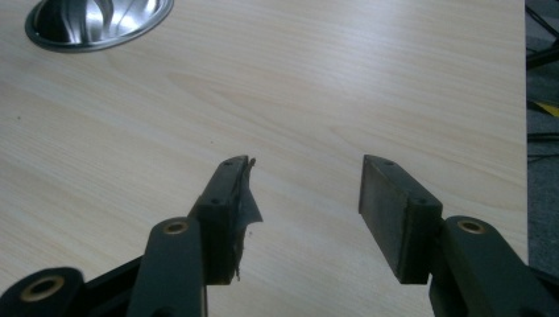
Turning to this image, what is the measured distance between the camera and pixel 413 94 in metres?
0.221

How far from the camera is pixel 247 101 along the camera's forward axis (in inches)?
8.88

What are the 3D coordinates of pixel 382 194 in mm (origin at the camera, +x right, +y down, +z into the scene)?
(31, 11, 86)

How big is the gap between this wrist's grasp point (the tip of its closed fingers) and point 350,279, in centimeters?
7.7

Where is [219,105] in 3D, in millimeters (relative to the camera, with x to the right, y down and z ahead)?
(-47, -42, 225)

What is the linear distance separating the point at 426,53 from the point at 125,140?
0.835ft

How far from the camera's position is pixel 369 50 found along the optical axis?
251mm

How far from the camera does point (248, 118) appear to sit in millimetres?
216

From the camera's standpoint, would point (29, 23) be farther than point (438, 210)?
Yes

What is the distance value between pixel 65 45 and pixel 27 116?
8.4 cm

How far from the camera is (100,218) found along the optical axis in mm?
179

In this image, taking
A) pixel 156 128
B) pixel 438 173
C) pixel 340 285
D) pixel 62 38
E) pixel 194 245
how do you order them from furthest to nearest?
pixel 62 38
pixel 156 128
pixel 438 173
pixel 340 285
pixel 194 245

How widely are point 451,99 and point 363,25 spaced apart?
0.110 m

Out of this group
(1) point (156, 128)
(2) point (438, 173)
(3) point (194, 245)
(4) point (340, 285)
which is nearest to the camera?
(3) point (194, 245)

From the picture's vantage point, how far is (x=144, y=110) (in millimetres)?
226

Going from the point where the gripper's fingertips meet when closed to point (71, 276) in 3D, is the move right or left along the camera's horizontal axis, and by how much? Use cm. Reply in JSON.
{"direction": "left", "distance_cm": 4.8}

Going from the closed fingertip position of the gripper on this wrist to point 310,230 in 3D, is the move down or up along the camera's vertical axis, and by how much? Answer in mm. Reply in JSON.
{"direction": "down", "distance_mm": 36}

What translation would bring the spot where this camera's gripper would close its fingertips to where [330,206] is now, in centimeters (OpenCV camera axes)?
(2.3, 2.3, 6.4)

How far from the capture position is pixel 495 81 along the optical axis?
22.4cm

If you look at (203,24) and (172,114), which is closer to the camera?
(172,114)

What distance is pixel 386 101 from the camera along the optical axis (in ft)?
0.717

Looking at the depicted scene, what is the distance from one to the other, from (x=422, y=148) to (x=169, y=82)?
0.669 ft

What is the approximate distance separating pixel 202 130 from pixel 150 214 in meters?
0.069

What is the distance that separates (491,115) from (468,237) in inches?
7.40

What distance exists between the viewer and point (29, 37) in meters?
0.281

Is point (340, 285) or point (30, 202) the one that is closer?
point (340, 285)

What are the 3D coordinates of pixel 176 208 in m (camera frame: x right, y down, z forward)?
(-0.065, 0.031, 0.181)
